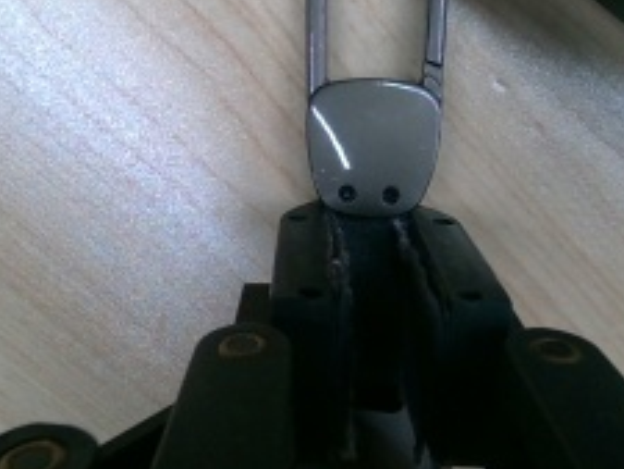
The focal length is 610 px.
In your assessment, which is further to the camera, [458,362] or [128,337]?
[128,337]

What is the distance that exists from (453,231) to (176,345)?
0.191 ft

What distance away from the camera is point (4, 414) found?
0.385 feet

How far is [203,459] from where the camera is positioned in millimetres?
55

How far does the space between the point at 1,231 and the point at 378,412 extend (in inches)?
2.86

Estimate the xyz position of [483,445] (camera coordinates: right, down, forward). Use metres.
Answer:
(0.022, 0.027, 0.077)

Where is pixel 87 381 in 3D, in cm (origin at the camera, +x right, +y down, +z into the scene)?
(-4.3, 2.8, 11.5)

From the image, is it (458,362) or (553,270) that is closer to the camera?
(458,362)

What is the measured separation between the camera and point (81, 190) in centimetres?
10.5

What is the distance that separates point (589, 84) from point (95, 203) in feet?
0.282

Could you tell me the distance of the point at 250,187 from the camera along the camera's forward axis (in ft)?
0.342

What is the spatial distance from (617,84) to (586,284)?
0.116ft

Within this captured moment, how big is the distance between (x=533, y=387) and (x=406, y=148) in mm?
34

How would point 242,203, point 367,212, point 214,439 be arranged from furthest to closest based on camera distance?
point 242,203 > point 367,212 > point 214,439

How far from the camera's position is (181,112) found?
0.331 ft

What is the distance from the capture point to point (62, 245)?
0.108 meters

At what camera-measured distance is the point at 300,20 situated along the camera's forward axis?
0.096m

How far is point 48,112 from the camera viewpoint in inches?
3.97

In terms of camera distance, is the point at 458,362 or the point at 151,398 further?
the point at 151,398

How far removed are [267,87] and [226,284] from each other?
0.117 ft

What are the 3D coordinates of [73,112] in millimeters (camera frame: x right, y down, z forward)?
(-40, -20, 101)

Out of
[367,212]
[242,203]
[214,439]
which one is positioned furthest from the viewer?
[242,203]

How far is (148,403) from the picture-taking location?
11.7cm
